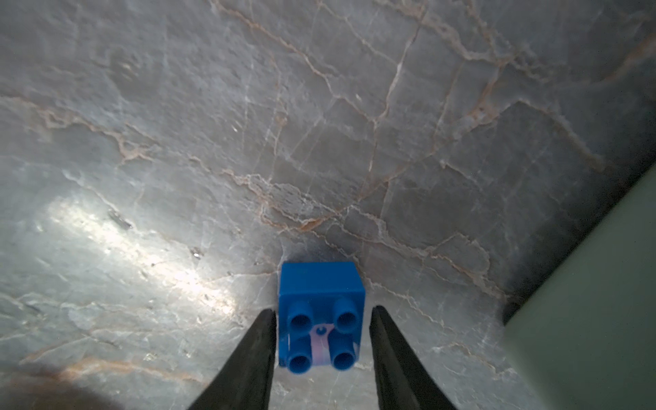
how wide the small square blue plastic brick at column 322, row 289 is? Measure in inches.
1.2 in.
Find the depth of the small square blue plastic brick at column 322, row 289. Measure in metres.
0.085 m.
